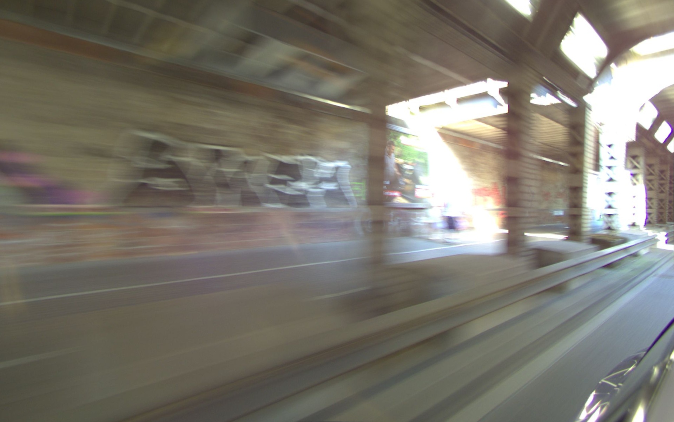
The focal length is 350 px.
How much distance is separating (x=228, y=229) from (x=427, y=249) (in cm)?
539

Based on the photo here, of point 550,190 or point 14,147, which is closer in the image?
point 14,147

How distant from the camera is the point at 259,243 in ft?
30.2

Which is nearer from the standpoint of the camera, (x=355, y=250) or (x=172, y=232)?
(x=172, y=232)

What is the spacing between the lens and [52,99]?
6.51 metres

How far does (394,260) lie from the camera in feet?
25.8

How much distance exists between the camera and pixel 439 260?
26.4 ft

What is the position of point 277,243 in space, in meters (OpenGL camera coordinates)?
(-1.52, -0.97, -9.55)

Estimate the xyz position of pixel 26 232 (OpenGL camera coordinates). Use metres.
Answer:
(-5.42, -0.44, -6.18)

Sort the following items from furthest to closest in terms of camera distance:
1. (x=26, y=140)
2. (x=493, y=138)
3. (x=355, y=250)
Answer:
1. (x=493, y=138)
2. (x=355, y=250)
3. (x=26, y=140)

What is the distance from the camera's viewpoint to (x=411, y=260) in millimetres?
7978

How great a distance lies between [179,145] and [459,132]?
12.3 m

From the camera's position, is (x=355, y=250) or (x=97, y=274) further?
(x=355, y=250)

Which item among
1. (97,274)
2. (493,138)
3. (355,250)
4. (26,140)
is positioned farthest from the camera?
(493,138)

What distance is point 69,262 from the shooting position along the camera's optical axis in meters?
6.61

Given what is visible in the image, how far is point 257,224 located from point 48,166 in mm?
4409

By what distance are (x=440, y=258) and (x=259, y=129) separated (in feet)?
18.5

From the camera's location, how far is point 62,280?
5.41m

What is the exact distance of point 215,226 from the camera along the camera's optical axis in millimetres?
8418

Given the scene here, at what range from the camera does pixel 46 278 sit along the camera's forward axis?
5548 mm

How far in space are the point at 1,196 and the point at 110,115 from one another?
228 cm

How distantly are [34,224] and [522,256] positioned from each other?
318 inches

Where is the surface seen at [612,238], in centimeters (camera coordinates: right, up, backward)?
(633, -69, -788)
